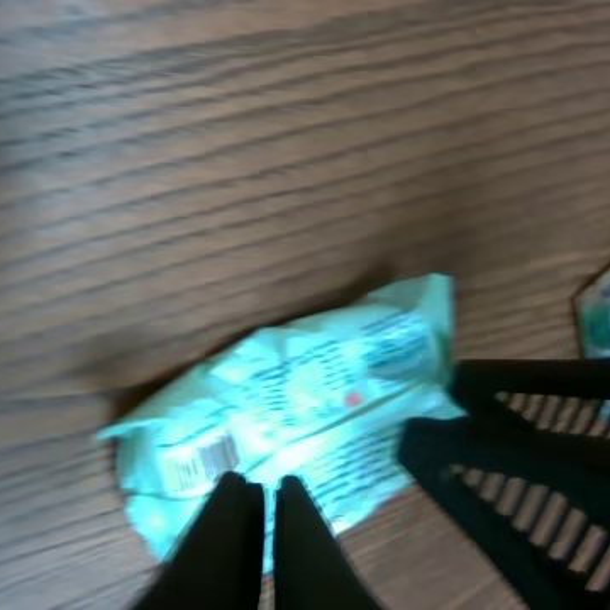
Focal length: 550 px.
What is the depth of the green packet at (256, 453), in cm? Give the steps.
Physical span ≈ 12.0 cm
Edge pixels: (130, 520), (449, 352)
Span in pixels = √((449 - 130)² + (520 - 352)²) = 361 px
Distance = focal length · physical span / span in pixels = 550 · 12.0 / 361 = 18.3 cm
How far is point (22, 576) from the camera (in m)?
0.168
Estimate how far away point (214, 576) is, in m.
0.061
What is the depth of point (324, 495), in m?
0.185
